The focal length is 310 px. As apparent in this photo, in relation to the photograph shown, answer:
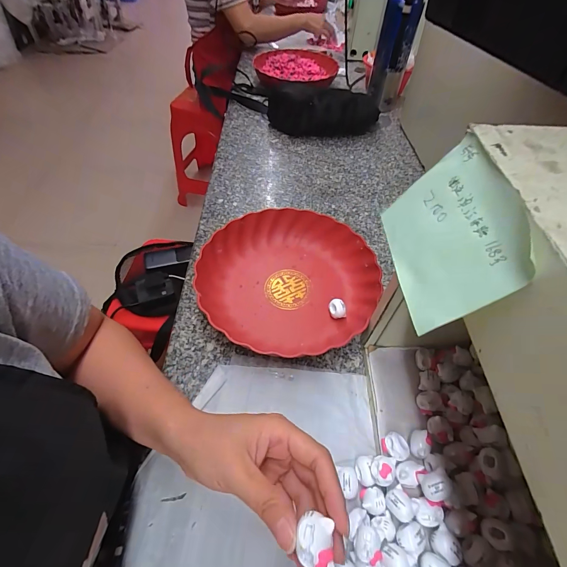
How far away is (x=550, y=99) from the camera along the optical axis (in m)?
0.20

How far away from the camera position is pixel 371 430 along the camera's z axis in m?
0.33

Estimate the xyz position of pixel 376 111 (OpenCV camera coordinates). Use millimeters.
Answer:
(227, -421, 743)

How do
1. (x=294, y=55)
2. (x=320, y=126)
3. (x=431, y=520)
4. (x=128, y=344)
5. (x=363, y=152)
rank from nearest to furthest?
(x=431, y=520), (x=128, y=344), (x=363, y=152), (x=320, y=126), (x=294, y=55)

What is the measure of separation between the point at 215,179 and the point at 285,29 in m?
0.93

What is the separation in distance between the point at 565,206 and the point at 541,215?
0.01m

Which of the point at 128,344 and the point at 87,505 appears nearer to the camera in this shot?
the point at 87,505

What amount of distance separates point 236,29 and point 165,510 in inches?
52.82

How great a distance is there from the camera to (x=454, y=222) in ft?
0.55

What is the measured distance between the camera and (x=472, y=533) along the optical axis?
26.0 centimetres

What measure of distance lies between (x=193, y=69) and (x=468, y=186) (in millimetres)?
1593

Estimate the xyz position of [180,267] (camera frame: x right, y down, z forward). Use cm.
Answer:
(-25.2, -3.8, 74.9)

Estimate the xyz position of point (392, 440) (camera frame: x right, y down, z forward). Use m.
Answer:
(0.106, 0.153, 0.296)

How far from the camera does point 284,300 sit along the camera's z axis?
433mm

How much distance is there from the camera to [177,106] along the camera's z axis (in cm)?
144.4

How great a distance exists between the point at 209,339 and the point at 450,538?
0.31 m

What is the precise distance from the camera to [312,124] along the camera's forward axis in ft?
2.59

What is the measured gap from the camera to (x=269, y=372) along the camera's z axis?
1.191 ft

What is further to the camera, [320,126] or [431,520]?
[320,126]

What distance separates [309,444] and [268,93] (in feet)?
2.95

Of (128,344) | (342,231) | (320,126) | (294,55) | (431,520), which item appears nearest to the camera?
(431,520)

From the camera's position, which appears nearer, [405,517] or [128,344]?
[405,517]

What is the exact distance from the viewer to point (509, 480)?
10.95 inches
